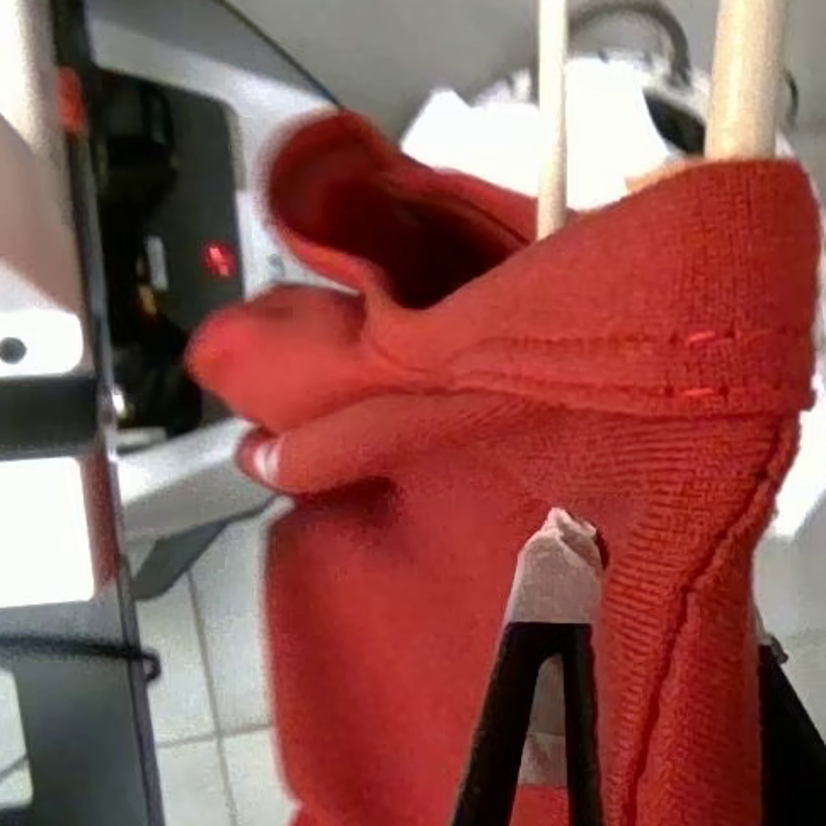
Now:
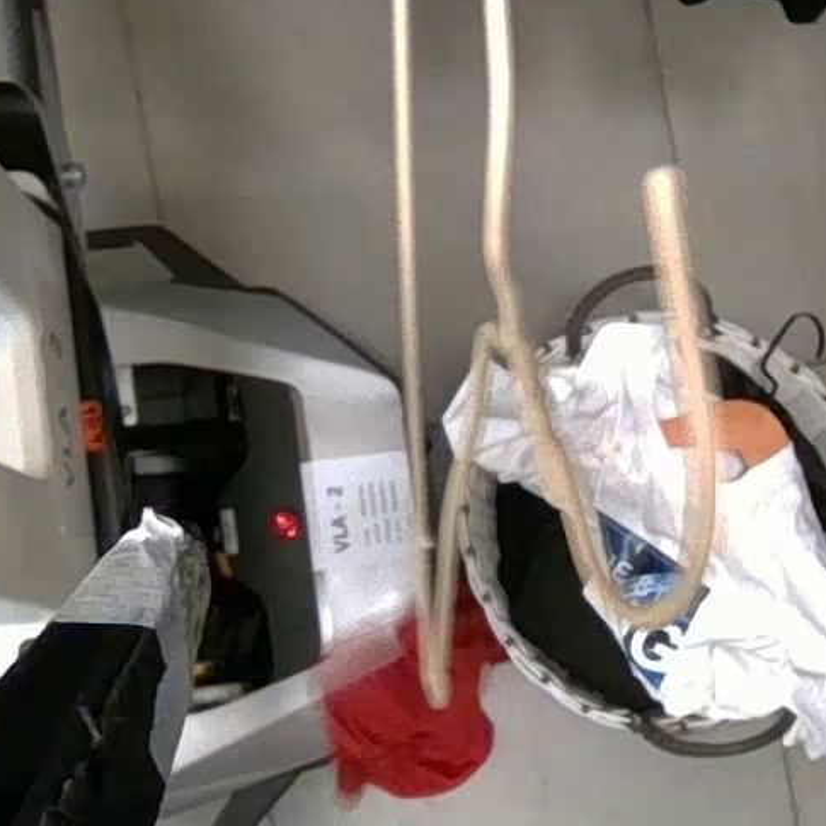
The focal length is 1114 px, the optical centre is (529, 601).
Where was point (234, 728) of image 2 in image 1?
[156, 475]
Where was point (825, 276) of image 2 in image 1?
[797, 38]
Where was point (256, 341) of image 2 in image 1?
[189, 49]
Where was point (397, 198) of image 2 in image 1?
out of view
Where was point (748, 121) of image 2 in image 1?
out of view
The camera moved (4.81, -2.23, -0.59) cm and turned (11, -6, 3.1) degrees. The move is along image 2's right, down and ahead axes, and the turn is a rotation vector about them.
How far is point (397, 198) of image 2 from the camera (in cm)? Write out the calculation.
Same point in image 1: out of view, so can't triangulate
Depth by eye ≈ 126.3 cm
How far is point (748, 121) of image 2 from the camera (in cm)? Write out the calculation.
Same point in image 1: out of view, so can't triangulate
Depth by eye ≈ 129.8 cm
